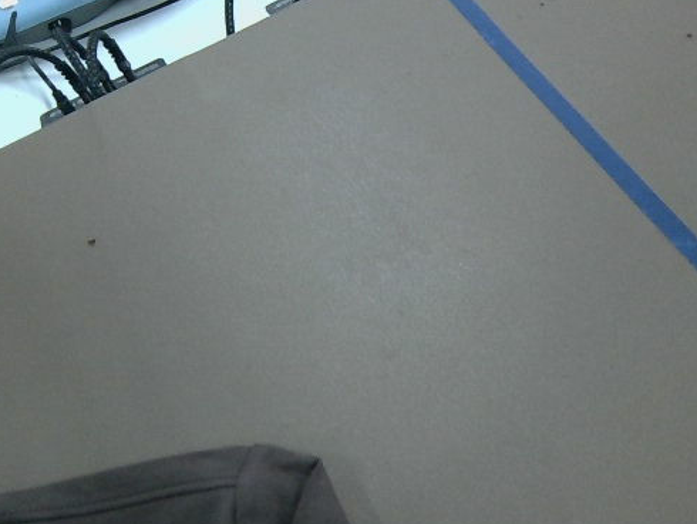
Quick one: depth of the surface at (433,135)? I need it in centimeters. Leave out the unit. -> 30.4
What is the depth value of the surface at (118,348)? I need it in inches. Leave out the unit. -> 10.8
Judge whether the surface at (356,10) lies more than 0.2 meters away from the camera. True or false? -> true
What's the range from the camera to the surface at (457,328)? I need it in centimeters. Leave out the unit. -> 25.8
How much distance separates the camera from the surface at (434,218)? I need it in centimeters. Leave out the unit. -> 28.3
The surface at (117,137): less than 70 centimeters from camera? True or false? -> true
